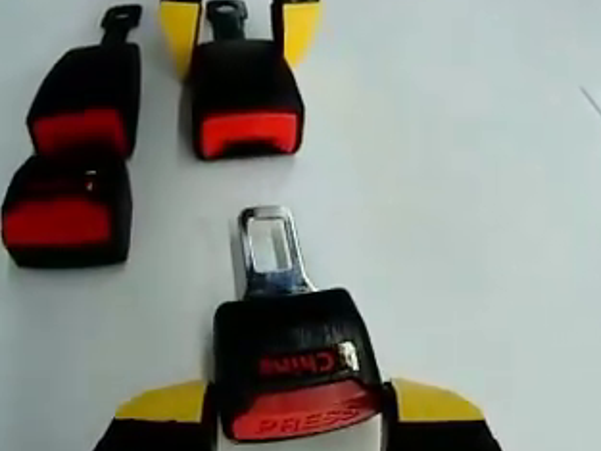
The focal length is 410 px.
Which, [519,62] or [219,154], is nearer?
[219,154]

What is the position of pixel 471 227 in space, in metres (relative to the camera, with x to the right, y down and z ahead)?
(0.088, 0.001, 0.197)

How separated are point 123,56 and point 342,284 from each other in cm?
15.4

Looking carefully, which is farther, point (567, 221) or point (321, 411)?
point (567, 221)

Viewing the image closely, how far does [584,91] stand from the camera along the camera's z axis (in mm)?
321

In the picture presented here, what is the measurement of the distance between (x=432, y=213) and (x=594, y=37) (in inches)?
19.33

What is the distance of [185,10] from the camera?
18.1cm

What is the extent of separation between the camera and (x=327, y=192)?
0.637 feet

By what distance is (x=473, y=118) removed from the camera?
253 millimetres

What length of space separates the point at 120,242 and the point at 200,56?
0.108m

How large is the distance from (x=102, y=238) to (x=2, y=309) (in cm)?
5.9

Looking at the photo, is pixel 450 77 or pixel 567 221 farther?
pixel 450 77

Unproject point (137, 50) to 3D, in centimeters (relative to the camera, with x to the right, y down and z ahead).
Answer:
(-8.8, -9.5, 19.4)

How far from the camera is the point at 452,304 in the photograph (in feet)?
0.560

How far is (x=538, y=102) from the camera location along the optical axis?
0.287 metres

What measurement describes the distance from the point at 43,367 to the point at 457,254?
0.617 ft

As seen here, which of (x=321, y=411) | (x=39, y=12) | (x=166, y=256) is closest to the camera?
(x=321, y=411)

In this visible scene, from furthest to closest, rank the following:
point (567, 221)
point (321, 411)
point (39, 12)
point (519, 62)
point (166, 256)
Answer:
1. point (519, 62)
2. point (39, 12)
3. point (567, 221)
4. point (166, 256)
5. point (321, 411)

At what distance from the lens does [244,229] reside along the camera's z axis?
16.8 centimetres

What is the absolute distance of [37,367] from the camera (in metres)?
0.125

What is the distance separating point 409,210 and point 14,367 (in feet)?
0.628

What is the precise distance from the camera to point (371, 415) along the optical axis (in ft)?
0.401

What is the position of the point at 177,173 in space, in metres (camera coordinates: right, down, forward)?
(-0.058, -0.025, 0.186)
